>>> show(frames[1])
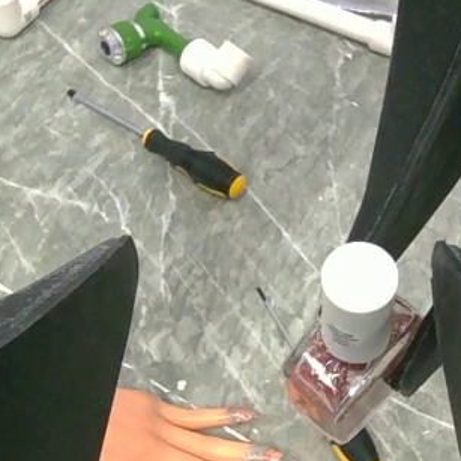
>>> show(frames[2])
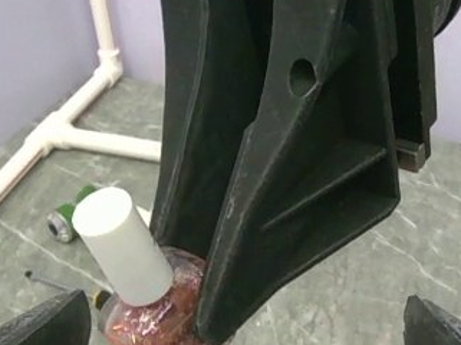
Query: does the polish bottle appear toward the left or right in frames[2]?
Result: left
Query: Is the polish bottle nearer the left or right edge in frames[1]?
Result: right
